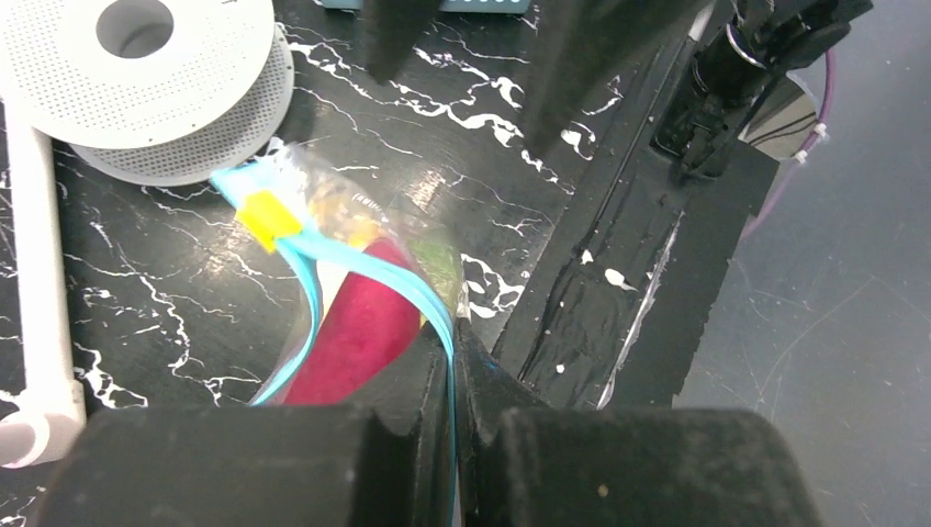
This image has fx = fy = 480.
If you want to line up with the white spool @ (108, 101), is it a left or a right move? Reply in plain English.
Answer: Compared with the jaws, the white spool @ (108, 101) is off to the left.
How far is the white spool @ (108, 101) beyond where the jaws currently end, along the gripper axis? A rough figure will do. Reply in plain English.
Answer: The remaining forward travel before the fingers are even with the white spool @ (108, 101) is 22 cm.
